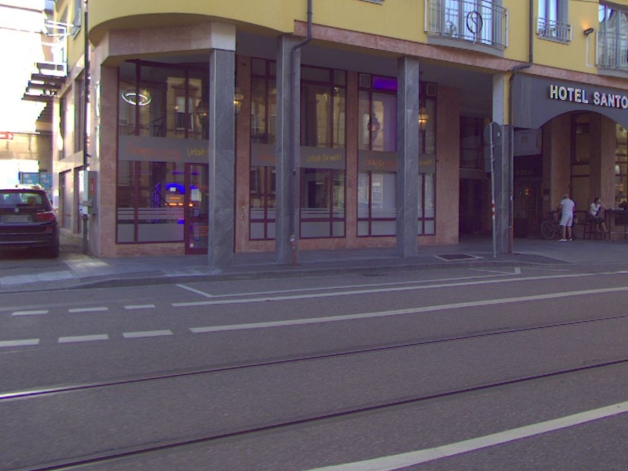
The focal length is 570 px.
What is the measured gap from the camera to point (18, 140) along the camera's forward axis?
92.6 ft

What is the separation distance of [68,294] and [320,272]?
213 inches

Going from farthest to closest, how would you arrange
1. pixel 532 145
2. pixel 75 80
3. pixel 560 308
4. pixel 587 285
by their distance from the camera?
pixel 532 145, pixel 75 80, pixel 587 285, pixel 560 308

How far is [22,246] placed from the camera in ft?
41.9

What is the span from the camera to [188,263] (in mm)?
12097

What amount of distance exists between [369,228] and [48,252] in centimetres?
896

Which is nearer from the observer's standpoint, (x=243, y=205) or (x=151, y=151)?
(x=151, y=151)

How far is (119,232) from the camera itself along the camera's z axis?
13697 mm

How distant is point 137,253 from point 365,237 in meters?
6.86

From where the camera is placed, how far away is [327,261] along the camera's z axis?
13.1 meters

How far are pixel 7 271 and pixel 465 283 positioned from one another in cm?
875

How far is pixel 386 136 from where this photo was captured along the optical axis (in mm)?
17755

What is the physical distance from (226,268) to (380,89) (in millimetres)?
8529

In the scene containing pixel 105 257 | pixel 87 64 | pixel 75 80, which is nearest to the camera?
pixel 105 257

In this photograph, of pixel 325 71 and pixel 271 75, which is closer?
pixel 271 75

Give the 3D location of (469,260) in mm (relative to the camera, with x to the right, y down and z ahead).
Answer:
(3910, 586, 14618)

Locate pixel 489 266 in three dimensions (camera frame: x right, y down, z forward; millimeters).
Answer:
(4070, 687, 13479)

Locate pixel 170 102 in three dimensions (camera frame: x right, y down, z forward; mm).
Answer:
(-5483, -4849, 21279)

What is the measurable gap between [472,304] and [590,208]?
1627 cm

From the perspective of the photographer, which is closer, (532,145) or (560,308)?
(560,308)

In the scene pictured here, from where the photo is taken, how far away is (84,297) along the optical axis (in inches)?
350

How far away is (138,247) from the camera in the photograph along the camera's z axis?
45.7 feet

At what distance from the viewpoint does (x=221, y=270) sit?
11509 mm
